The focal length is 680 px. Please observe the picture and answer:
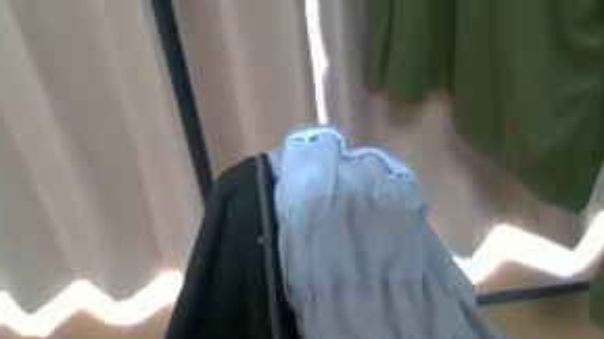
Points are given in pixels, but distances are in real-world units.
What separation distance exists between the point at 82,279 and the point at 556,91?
3.104 feet

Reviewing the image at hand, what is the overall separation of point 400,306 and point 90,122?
1.041 meters

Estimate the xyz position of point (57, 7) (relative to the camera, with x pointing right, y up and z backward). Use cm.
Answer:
(-34.2, 22.6, -94.4)

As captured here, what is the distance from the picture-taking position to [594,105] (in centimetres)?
74.4

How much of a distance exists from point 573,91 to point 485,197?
49.8cm

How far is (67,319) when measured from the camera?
133.5 centimetres

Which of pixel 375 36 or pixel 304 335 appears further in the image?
pixel 375 36

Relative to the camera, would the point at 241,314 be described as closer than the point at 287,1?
Yes

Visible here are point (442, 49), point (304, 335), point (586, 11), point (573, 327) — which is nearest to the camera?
point (304, 335)

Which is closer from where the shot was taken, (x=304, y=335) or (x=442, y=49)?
(x=304, y=335)

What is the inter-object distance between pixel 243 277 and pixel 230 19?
934 mm

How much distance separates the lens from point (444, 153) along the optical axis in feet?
3.785

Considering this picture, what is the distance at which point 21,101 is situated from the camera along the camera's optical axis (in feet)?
3.345

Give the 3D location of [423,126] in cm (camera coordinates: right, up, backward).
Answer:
(18.4, 6.6, -110.9)

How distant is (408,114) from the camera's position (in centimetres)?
108.5

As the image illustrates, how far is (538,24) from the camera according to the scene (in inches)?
29.48

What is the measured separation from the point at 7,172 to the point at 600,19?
0.916 m

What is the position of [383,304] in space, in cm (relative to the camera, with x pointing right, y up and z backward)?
(1.1, -1.8, -9.4)

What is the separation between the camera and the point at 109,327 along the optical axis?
131.0 centimetres

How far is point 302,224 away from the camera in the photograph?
0.107 meters

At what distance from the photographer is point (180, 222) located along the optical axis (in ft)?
4.069

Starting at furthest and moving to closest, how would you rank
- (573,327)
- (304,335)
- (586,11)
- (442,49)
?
(573,327)
(442,49)
(586,11)
(304,335)

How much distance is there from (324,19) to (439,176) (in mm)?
369
